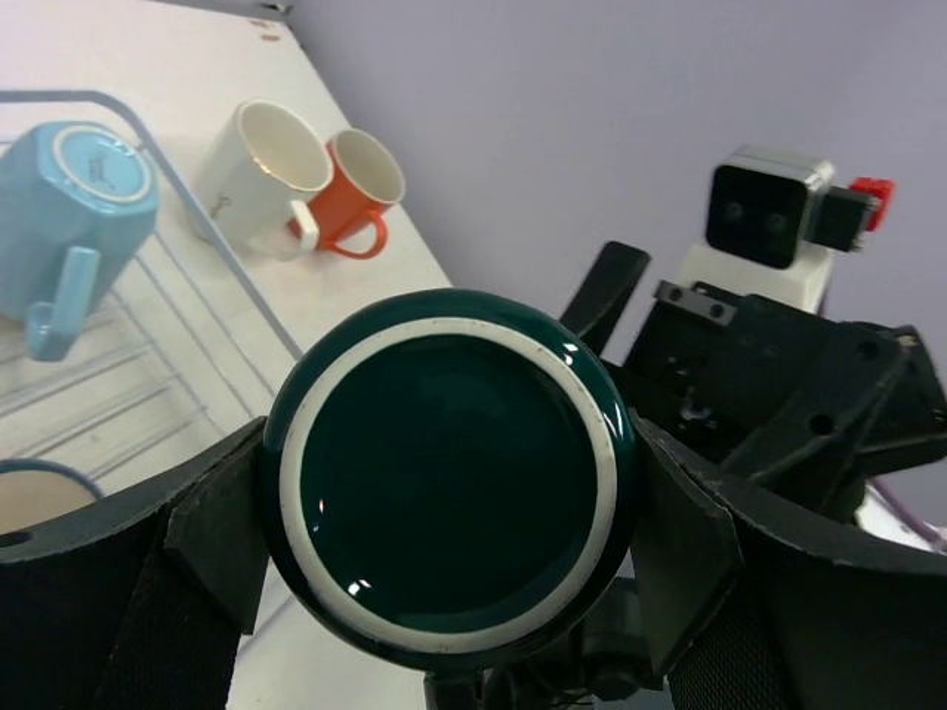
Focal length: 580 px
Before I do anything, I need to know how wide the white mug at x=261, y=191 is. [millimetres] 84 mm
the dark teal mug at x=449, y=451, width
[millimetres] 77 mm
Could you estimate how far the white mug at x=261, y=191 is from the camera (millimetres)? 436 mm
